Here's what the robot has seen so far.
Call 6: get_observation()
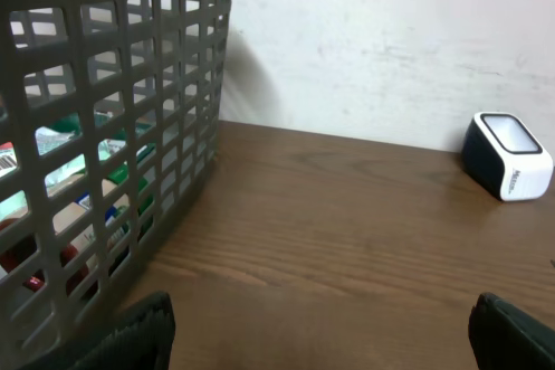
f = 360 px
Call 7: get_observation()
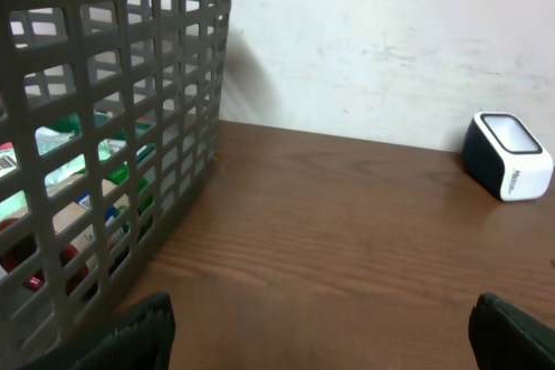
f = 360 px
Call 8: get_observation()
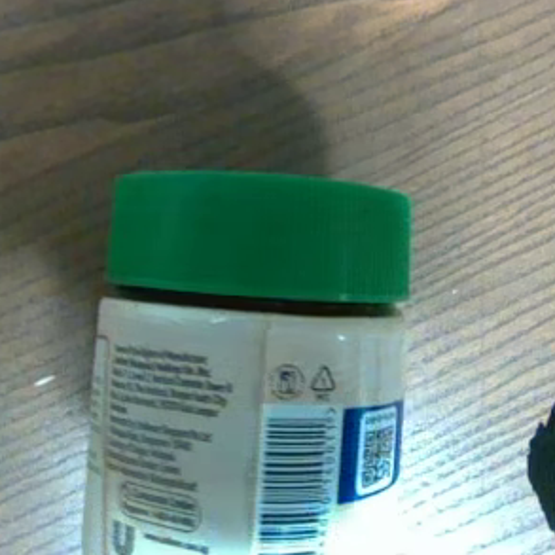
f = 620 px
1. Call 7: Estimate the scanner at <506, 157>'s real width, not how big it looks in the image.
About 5.5 inches across.
